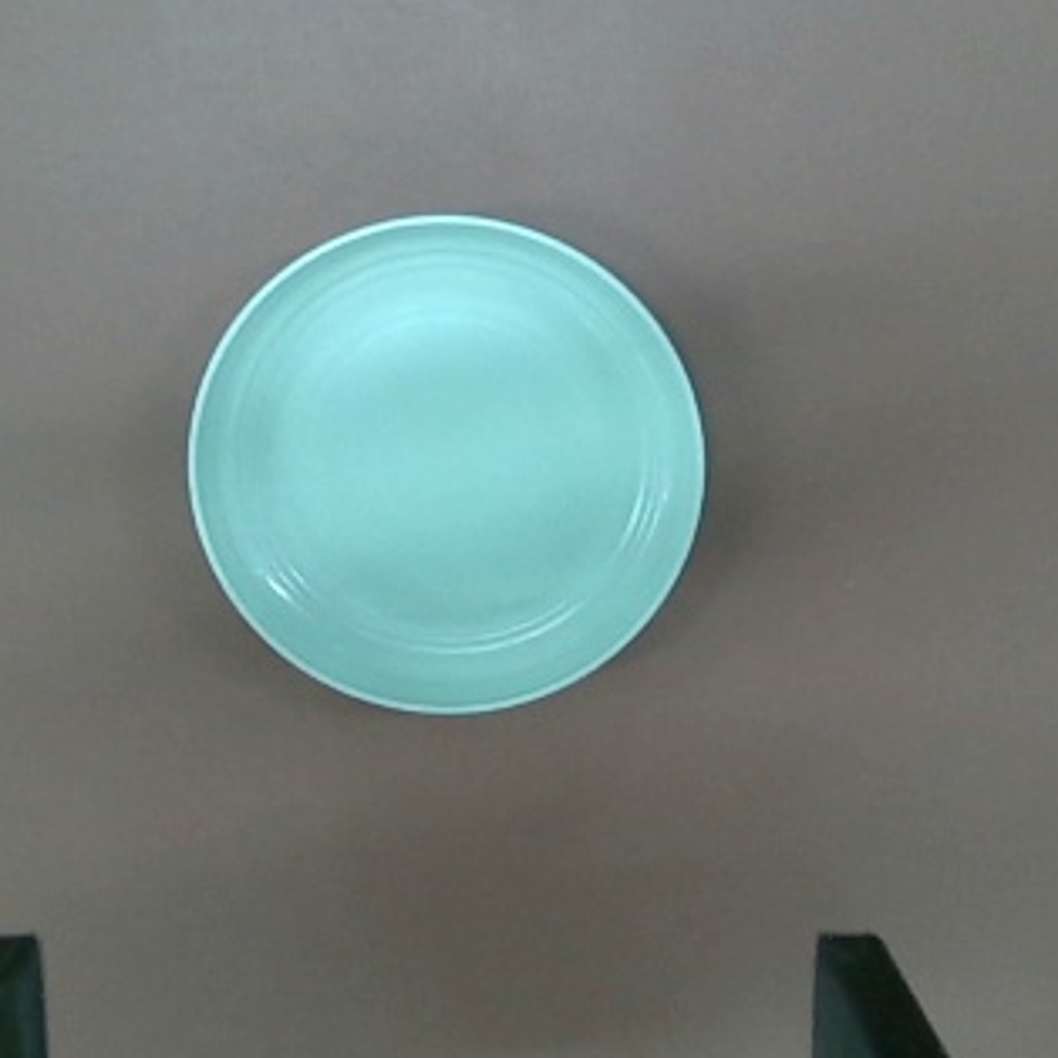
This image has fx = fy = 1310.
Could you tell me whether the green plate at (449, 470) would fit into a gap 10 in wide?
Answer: yes
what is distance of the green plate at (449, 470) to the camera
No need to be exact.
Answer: 21 in
